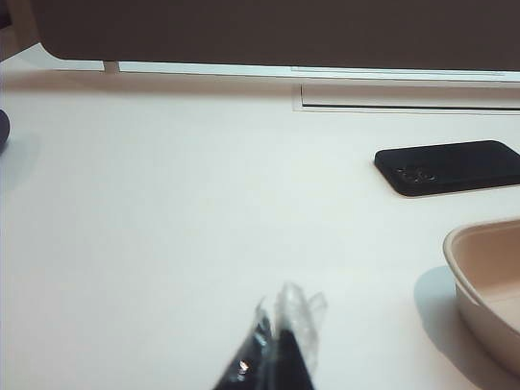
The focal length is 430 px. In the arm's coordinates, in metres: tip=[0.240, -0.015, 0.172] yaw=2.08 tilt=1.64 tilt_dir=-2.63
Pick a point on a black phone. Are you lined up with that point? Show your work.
Black phone: pixel (456, 166)
Spot straight below the gripper: below the image
Error right in the image ≈ 0.159 m
Error up in the image ≈ 0.355 m
Image right, in the arm's axes = (cos(yaw), sin(yaw)) = (cos(2.08), sin(2.08)) = (-0.487, 0.873)
Image up, in the arm's axes = (-sin(yaw), cos(yaw)) = (-0.873, -0.487)
Move = error right · image right + error up · image up = 0.159 · (-0.487, 0.873) + 0.355 · (-0.873, -0.487) = (-0.387, -0.034) m
New position = tip + move = (0.240, -0.015) + (-0.387, -0.034) = (-0.147, -0.049) m
Distance to move = √((-0.387)² + (-0.034)²) = 0.388 m
Lined up (within 0.02 m)? 0.388 ≥ 0.02, so no
